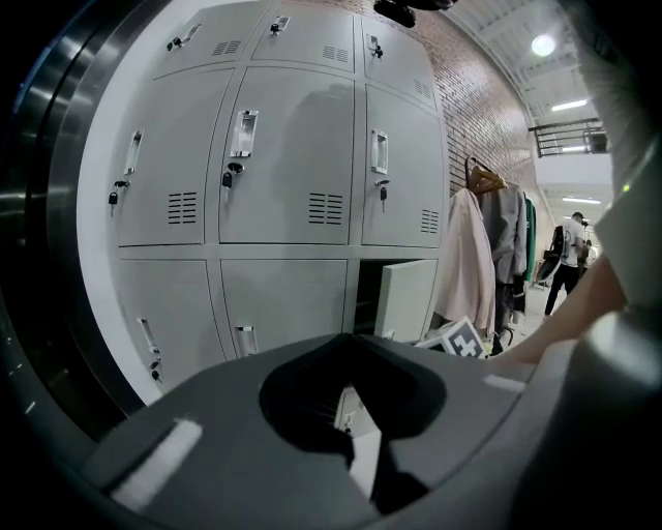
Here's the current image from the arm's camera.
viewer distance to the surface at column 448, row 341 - 15 centimetres.
